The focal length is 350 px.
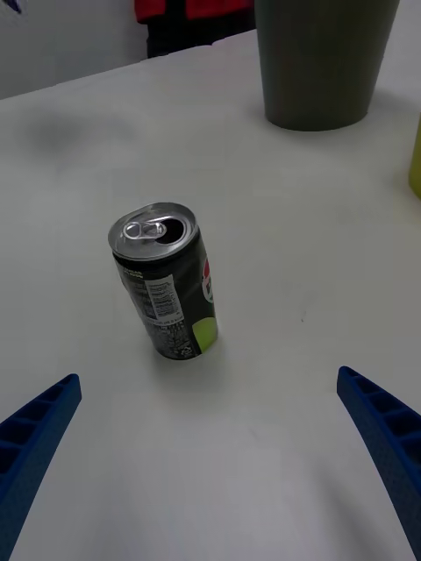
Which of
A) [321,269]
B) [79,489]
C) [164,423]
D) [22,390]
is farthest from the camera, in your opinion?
[321,269]

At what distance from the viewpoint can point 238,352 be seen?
0.824 ft

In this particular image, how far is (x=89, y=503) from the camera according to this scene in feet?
0.615

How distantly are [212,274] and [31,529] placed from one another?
214 millimetres

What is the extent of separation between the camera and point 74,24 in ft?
3.392

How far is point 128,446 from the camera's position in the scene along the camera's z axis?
209 mm

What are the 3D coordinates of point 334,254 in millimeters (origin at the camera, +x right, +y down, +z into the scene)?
(115, -26, 309)

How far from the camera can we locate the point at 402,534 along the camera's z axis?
16.8 centimetres

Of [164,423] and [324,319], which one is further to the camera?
[324,319]

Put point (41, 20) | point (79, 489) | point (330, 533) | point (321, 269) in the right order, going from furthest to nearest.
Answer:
point (41, 20)
point (321, 269)
point (79, 489)
point (330, 533)

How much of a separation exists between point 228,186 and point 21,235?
242 millimetres

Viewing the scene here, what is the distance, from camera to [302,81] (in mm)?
448

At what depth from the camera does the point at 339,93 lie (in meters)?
0.452

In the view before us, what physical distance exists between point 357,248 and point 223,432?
0.202 metres

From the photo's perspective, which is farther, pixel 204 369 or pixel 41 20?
pixel 41 20

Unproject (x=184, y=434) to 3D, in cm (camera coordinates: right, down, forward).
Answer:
(-1.4, 9.4, 21.2)

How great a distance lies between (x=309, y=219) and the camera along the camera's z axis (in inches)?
13.77

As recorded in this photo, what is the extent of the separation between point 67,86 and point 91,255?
26.95 inches

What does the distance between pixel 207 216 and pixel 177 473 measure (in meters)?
0.257

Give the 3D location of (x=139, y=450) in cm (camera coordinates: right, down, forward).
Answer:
(-4.0, 10.1, 20.7)

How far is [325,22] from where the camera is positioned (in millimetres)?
392

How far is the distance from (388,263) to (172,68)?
74.9 centimetres

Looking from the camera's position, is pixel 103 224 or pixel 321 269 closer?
pixel 321 269
